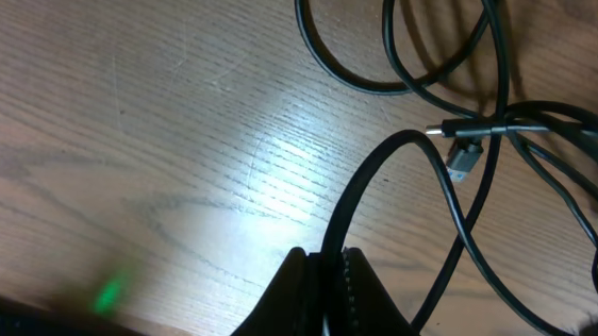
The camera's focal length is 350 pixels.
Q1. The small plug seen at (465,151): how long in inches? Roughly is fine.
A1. ~1 inch.

